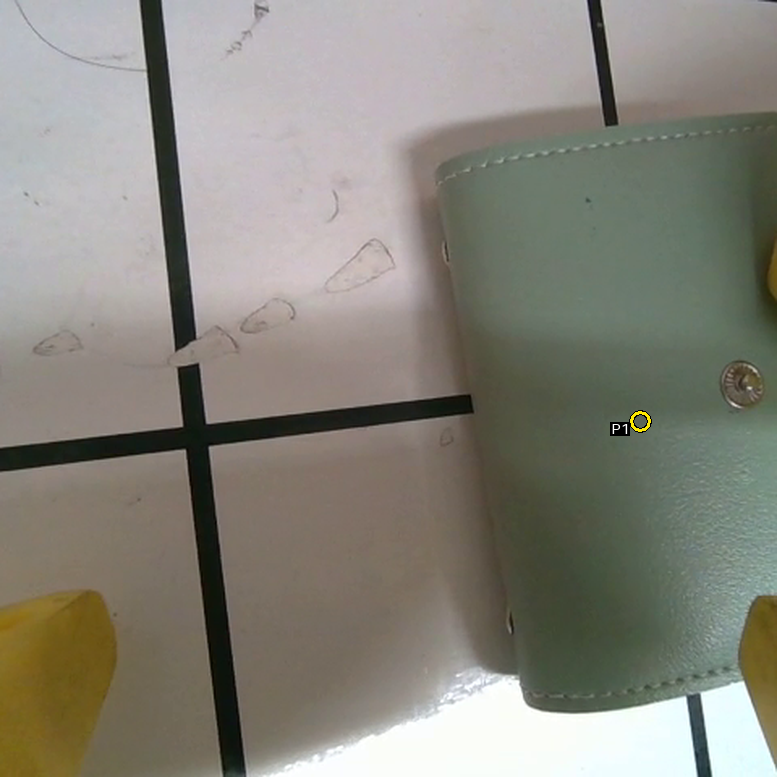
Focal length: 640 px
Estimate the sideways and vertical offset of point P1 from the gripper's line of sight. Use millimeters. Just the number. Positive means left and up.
[-40, 14]
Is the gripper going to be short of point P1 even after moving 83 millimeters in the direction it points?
No
